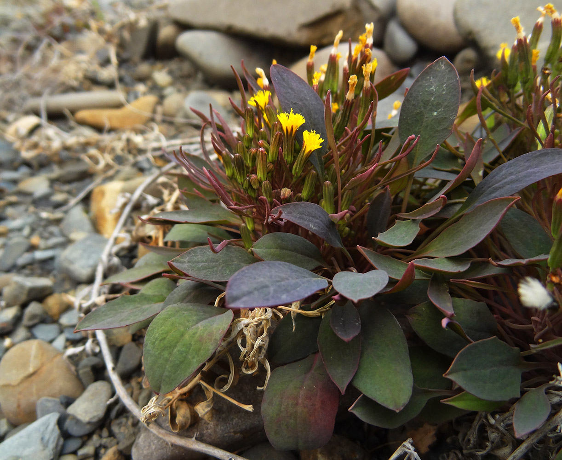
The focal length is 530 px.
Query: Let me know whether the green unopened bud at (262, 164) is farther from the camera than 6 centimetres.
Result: Yes.
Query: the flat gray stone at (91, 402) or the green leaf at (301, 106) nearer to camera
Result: The green leaf.
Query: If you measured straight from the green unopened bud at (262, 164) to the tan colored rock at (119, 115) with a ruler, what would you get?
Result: ~23.3 centimetres.
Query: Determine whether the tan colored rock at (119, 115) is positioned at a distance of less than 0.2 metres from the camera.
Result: No.
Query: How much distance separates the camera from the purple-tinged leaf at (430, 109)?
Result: ~15.8 centimetres.
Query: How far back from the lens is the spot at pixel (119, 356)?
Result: ~19.9 centimetres.
